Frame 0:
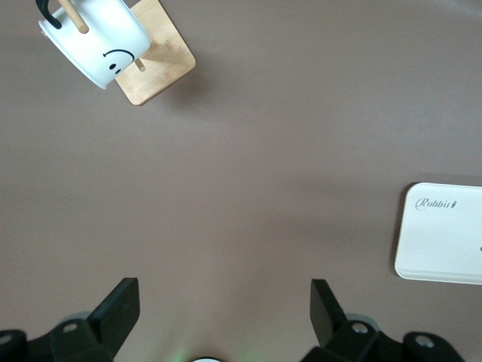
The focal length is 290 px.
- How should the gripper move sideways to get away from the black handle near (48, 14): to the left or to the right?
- Right.
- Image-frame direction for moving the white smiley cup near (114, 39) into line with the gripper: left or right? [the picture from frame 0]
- Right.
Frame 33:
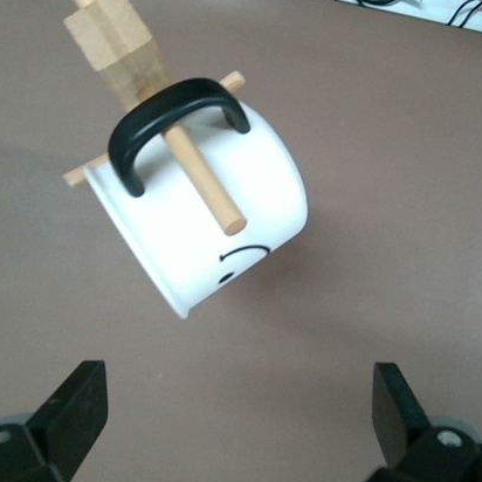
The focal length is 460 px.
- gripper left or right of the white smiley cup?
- Right.
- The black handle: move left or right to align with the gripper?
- Right.
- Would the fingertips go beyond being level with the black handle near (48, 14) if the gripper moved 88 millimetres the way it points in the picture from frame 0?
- No.
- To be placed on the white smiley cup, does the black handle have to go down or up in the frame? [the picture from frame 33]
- Down.
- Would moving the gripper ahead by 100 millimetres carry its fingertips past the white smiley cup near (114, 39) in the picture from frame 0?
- No.
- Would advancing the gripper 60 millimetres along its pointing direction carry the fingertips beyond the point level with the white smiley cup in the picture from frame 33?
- Yes.
